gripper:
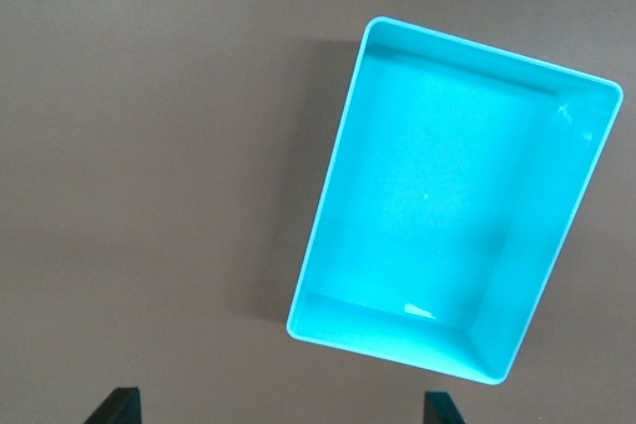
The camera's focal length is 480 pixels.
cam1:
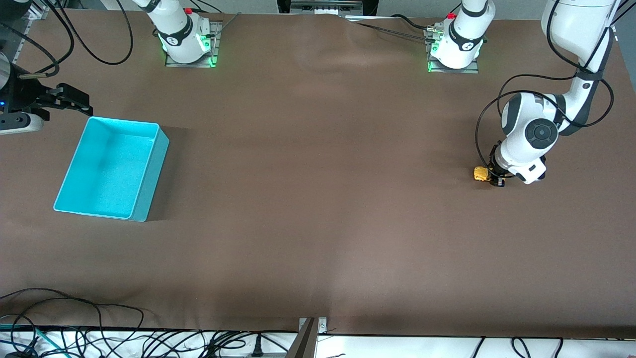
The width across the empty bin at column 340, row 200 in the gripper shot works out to 25.4 cm.
